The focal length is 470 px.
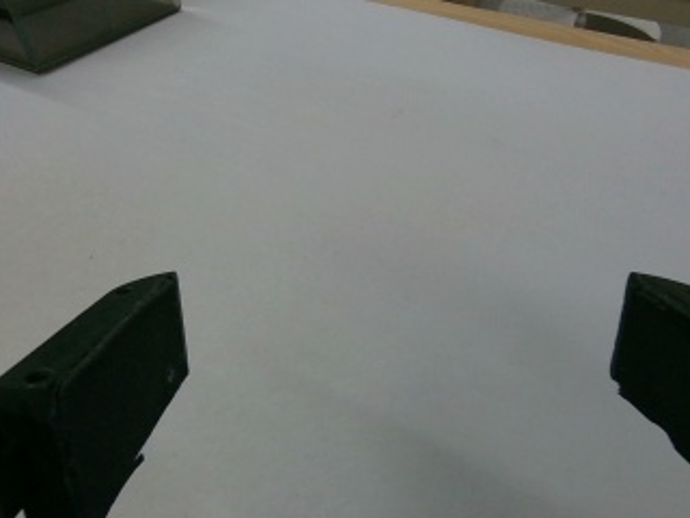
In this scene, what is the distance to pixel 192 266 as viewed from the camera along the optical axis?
0.19 m

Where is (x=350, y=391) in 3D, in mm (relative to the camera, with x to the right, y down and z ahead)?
(2, 43, 152)

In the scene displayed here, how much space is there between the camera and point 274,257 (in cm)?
19.3

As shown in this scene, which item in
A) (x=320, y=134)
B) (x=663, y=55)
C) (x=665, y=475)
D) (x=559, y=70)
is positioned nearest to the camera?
(x=665, y=475)

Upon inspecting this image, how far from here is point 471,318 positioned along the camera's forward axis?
171 mm

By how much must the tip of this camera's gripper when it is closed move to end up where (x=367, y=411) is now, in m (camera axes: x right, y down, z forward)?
(-0.004, 0.041, 0.035)

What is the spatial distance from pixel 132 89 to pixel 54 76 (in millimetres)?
58

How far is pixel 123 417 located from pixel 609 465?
0.13 meters

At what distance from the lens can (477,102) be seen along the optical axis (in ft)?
0.91

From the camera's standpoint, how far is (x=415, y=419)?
14.5 centimetres

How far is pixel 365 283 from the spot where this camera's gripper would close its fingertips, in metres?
0.07

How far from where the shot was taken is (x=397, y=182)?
22.6 centimetres

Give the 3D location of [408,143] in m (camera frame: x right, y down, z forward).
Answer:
(0.034, -0.061, 0.248)

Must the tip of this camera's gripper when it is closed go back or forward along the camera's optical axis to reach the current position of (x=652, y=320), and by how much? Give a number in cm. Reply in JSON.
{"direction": "back", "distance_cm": 3.5}

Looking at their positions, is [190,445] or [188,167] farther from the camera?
[188,167]

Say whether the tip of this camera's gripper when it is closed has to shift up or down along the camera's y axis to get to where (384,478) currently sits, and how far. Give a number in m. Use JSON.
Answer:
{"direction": "down", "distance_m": 0.056}

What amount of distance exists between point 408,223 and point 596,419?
10.4 cm

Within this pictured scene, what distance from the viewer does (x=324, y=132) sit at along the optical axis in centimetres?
25.6

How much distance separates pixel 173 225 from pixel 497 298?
0.459 ft

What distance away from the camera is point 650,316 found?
78mm

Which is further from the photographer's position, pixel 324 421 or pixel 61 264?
pixel 61 264

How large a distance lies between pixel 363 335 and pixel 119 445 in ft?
0.34

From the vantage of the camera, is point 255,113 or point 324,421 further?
point 255,113

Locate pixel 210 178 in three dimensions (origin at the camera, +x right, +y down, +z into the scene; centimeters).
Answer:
(-6.6, -4.0, 23.1)

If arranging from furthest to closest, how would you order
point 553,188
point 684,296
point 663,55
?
point 663,55, point 553,188, point 684,296

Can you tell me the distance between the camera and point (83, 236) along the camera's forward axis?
0.667 feet

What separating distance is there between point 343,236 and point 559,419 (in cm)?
10.7
